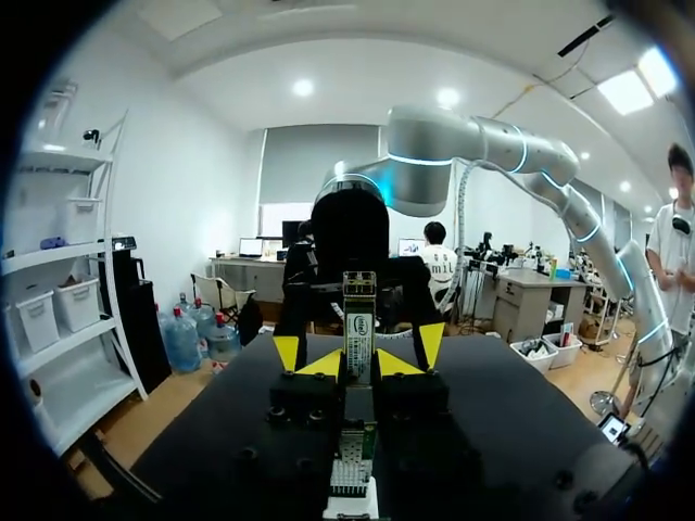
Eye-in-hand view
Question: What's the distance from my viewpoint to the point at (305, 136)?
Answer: About 278 cm.

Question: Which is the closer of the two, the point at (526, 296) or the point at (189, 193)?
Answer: The point at (526, 296).

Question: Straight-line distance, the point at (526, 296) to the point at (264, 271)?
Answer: About 311 cm.

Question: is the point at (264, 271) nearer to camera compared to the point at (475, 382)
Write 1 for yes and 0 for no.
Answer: 0

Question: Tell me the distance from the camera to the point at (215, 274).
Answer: About 240 cm.

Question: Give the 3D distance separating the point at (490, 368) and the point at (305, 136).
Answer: About 330 cm.

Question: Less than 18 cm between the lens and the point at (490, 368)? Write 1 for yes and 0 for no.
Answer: 0

